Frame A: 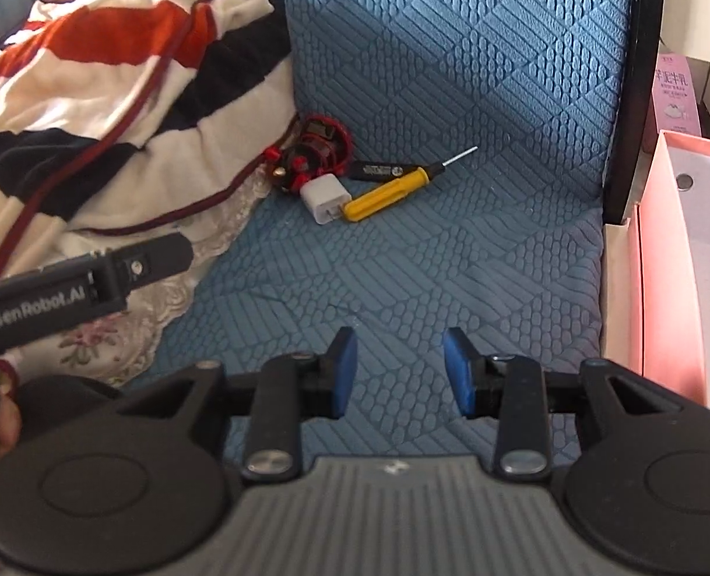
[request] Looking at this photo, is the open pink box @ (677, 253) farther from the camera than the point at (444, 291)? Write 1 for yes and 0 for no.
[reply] 0
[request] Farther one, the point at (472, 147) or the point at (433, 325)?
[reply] point at (472, 147)
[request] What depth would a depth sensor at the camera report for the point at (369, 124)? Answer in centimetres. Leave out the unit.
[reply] 45
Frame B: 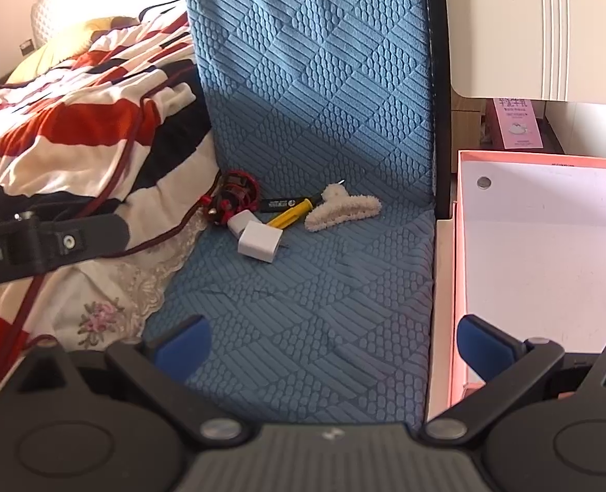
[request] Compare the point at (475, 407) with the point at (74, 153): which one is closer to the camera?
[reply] point at (475, 407)
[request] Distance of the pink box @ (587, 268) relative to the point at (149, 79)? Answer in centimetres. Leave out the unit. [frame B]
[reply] 73
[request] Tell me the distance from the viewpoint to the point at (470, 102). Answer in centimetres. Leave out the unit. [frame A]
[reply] 40
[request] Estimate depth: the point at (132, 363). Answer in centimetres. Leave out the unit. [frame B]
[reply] 8
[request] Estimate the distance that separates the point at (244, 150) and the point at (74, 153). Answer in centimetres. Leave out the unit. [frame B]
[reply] 28
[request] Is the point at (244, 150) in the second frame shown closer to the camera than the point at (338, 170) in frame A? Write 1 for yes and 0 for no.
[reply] 0
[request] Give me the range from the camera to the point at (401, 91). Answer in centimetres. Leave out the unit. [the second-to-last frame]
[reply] 41
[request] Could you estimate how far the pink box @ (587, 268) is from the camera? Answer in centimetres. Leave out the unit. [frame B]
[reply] 41
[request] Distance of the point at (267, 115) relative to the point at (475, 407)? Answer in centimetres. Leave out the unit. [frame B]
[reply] 56
